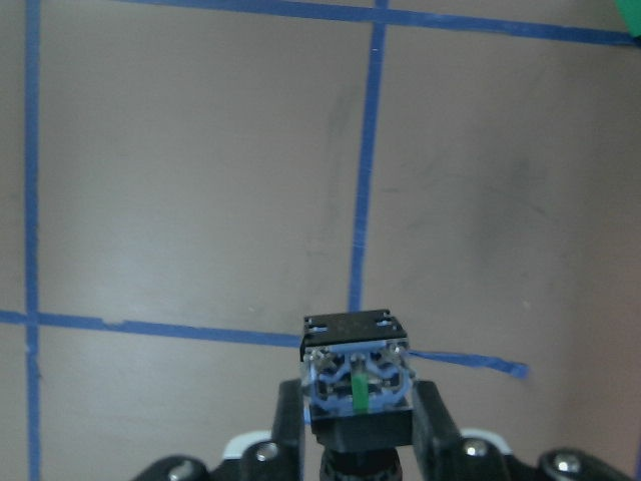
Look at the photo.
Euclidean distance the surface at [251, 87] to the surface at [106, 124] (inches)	4.2
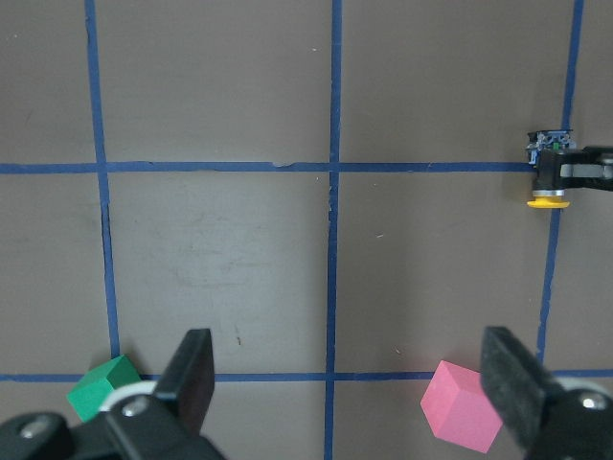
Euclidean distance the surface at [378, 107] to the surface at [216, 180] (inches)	7.2
